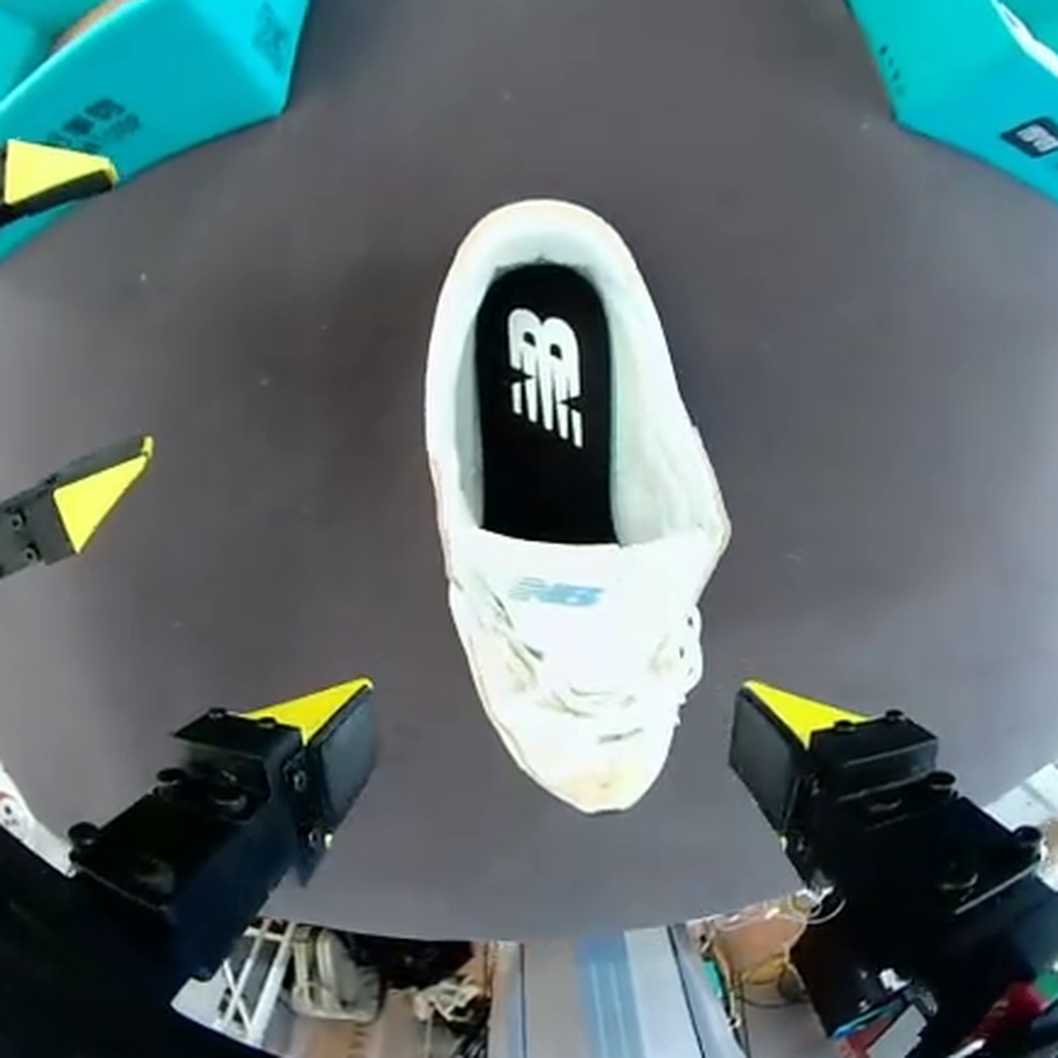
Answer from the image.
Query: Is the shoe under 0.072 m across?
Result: no
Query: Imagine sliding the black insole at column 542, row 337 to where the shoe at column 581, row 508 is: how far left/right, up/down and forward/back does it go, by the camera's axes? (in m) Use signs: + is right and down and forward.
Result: (+0.017, +0.071, +0.016)
